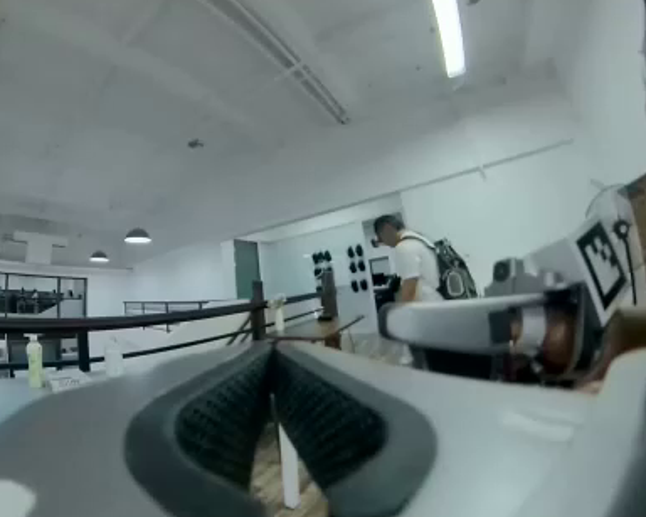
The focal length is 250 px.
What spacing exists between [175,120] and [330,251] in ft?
13.816

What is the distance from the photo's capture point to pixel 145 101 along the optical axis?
2.400 metres

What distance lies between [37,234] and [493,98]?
9294 mm

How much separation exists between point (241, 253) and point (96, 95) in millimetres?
4221

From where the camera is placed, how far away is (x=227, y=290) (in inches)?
202.65

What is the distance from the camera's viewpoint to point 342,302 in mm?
5865

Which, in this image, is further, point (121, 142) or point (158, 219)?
point (158, 219)

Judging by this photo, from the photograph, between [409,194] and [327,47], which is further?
[409,194]

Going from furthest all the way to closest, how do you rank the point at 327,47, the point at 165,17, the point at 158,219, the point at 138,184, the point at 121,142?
the point at 158,219
the point at 138,184
the point at 121,142
the point at 327,47
the point at 165,17

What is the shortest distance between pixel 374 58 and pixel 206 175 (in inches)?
155.35

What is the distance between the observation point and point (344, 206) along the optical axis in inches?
147.66

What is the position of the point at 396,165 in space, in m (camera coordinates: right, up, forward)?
(1.041, 1.243, 3.385)

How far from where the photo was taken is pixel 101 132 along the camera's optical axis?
260.6 cm

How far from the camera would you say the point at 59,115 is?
1962 millimetres

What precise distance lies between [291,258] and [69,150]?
5.255 metres

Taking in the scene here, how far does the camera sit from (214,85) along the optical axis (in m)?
2.512

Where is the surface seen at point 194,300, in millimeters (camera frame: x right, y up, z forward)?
(-2862, -1032, 5305)

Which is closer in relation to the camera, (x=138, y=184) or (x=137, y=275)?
(x=138, y=184)

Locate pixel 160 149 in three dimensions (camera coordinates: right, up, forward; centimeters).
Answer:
(-272.8, 183.8, 348.4)

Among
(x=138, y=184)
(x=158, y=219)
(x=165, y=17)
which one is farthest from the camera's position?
(x=158, y=219)

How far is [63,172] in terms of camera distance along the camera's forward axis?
3.092 meters

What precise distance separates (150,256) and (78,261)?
2.095 m

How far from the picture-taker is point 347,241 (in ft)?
19.079
